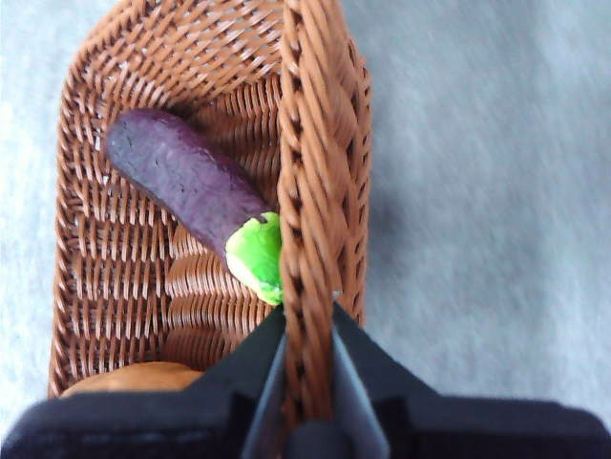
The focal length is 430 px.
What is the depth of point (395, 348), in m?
0.208
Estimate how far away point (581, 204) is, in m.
0.173
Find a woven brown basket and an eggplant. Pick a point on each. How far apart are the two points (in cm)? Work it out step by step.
Woven brown basket: pixel (265, 76), depth ≈ 23.6 cm
Eggplant: pixel (156, 150), depth ≈ 21.8 cm
Offset across the image ≈ 6.9 cm
Depth offset = 23.6 − 21.8 = 1.8 cm
Distance = √(offset across the image² + depth offset²) = √(6.9² + 1.8²) = 7.1 cm
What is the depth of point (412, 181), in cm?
21.2
